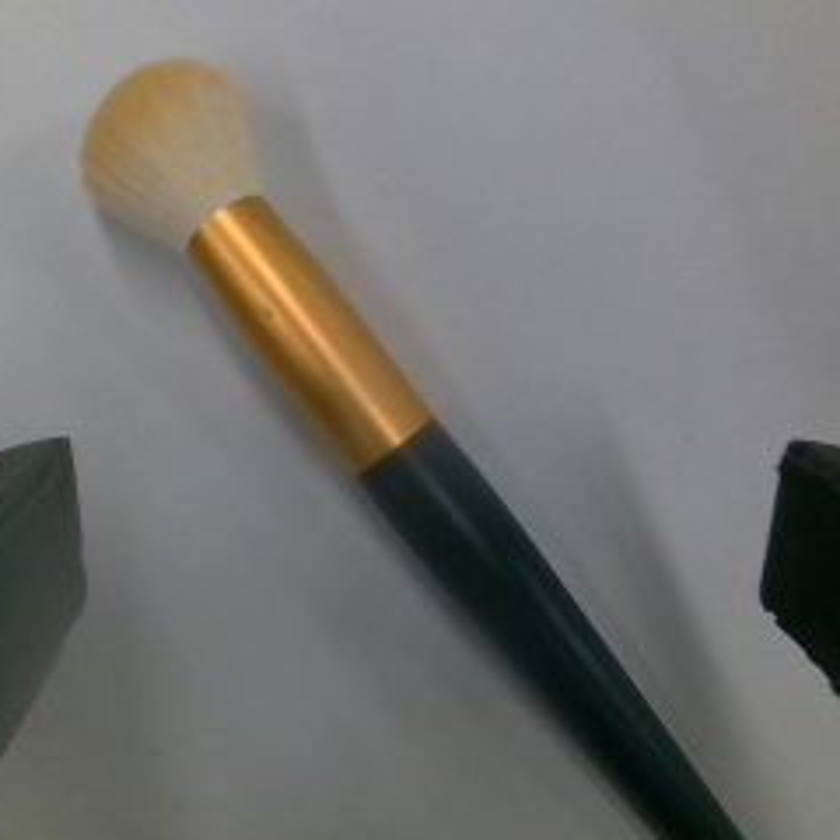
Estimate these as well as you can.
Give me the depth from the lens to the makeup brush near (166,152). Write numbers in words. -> Five inches
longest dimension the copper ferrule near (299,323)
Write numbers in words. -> Two inches
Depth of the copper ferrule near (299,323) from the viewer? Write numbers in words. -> Five inches
